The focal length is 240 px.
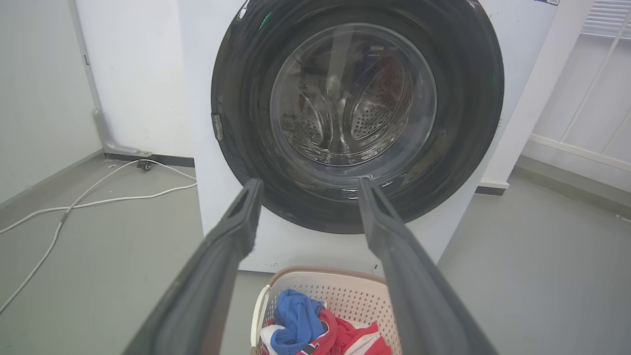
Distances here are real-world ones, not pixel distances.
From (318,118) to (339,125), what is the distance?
0.046m

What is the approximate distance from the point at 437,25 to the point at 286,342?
0.557 metres

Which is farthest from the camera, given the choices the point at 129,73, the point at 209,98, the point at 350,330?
the point at 129,73

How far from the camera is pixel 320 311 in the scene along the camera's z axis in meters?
0.492

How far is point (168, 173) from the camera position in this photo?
111.2cm

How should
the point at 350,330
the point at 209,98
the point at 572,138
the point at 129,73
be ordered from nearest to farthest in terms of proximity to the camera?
the point at 209,98 < the point at 350,330 < the point at 129,73 < the point at 572,138

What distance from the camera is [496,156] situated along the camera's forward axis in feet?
3.780

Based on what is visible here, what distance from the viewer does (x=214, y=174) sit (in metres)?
0.516

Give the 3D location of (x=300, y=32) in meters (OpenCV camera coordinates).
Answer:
(-0.021, -0.219, 0.382)

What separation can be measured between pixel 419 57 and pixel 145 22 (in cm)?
102.2

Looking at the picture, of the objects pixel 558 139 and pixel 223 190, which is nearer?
pixel 223 190

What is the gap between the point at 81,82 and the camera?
37.46 inches

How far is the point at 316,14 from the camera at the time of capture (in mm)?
361

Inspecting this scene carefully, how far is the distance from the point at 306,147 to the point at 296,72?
0.155 m

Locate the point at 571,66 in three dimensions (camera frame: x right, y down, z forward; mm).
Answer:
(1446, -585, 1265)

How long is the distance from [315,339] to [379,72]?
1.585 ft

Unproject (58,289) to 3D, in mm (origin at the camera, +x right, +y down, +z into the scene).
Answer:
(-663, 310, 589)

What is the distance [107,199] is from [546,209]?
6.472 feet

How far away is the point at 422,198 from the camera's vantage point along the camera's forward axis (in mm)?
474

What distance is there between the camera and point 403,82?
439mm

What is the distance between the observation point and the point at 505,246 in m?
0.904

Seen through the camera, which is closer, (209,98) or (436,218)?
(209,98)

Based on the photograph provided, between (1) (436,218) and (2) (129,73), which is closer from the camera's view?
(1) (436,218)
